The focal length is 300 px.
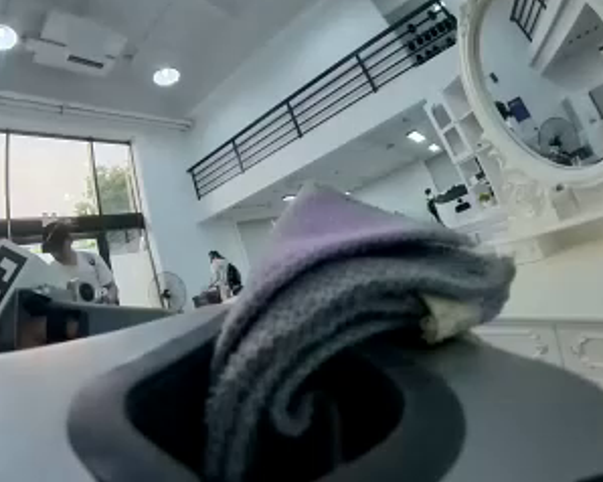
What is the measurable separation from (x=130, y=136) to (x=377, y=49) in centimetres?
509.0

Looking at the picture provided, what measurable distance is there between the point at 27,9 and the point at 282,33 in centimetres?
438.3

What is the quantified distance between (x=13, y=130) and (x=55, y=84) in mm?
1188

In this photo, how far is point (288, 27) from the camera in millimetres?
4685

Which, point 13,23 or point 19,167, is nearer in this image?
point 13,23

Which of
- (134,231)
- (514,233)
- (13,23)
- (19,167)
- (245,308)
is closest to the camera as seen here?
(245,308)

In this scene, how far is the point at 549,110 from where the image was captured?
1812 mm

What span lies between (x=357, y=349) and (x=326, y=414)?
0.082ft

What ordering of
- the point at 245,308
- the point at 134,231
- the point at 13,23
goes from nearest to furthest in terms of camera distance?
the point at 245,308 → the point at 13,23 → the point at 134,231

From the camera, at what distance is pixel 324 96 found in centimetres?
462.7

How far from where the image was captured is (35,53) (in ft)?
9.640

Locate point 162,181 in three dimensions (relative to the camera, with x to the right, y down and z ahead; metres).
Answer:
(-2.853, -1.135, 5.828)

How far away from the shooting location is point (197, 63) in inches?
190.23

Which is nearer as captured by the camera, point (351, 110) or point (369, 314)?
point (369, 314)

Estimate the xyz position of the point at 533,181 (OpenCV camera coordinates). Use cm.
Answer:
(74.6, -14.8, 86.1)

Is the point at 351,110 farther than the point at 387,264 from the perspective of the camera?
Yes

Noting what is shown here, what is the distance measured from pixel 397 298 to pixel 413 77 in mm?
4732

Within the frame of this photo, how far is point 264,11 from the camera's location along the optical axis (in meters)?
4.195

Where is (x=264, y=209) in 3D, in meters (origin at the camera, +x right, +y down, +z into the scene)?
(-0.793, -0.649, 6.478)

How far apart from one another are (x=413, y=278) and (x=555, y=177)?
1.026 metres

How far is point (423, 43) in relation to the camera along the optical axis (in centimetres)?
379.6

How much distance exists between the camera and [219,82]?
18.073 feet

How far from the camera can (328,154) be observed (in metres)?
4.828
